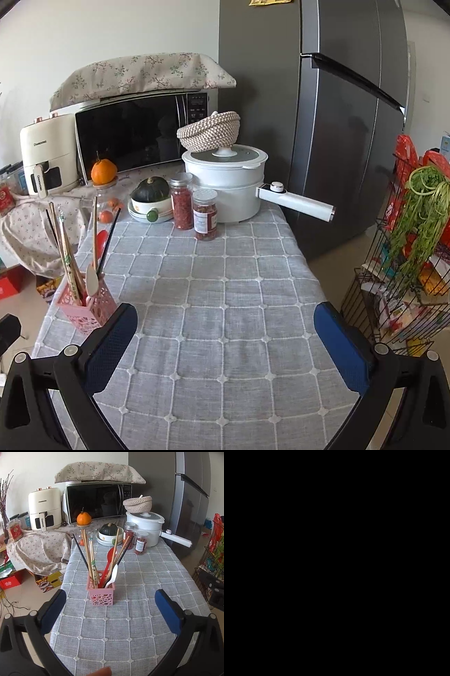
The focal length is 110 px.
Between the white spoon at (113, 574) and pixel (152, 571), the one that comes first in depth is the white spoon at (113, 574).
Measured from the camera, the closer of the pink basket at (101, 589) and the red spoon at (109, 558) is the pink basket.
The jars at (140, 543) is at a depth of 20.2 inches.
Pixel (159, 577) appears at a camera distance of 17.2 inches.
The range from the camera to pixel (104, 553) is 21.8 inches.
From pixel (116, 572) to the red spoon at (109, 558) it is 2.2 inches.
